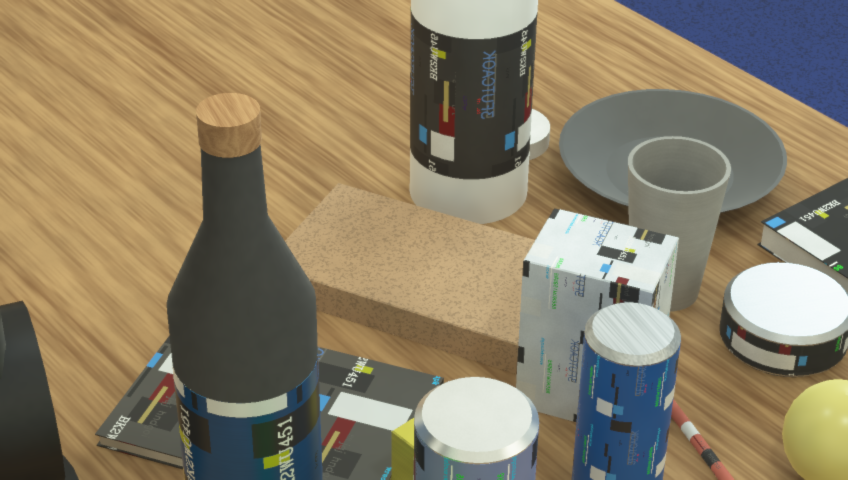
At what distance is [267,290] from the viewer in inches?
32.85

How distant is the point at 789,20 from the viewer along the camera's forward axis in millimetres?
3304

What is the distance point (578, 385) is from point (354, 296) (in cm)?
17.2

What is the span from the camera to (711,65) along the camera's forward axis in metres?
1.421

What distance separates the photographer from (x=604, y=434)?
95.0cm

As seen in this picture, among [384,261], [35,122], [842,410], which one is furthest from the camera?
[35,122]

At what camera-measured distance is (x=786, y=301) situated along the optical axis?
1.112 meters

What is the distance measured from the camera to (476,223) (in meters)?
1.194

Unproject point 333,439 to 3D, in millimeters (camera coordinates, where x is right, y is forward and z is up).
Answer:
(-55, 1039, -122)

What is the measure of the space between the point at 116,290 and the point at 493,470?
39.5 centimetres

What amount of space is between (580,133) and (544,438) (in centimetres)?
32.3

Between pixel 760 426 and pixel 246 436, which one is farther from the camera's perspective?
pixel 760 426

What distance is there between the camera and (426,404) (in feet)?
2.953

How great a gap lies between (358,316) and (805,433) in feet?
1.022

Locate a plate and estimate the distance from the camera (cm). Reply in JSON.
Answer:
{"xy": [665, 113], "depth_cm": 133.4}

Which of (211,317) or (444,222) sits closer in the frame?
(211,317)

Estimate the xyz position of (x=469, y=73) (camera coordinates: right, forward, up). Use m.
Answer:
(0.031, 1.160, 0.114)

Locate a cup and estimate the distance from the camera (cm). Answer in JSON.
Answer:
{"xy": [679, 207], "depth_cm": 109.5}

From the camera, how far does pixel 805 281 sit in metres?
1.130
